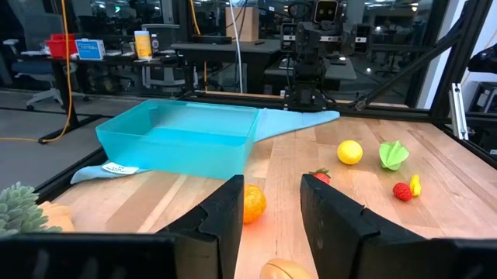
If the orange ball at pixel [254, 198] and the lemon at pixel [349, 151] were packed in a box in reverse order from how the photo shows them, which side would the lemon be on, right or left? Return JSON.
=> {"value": "left"}
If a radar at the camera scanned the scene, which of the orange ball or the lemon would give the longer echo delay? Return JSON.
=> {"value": "the lemon"}
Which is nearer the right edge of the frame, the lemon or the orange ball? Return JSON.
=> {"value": "the lemon"}
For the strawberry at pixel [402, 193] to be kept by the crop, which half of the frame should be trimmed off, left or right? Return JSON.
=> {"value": "left"}
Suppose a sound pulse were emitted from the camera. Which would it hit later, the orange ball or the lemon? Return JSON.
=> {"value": "the lemon"}
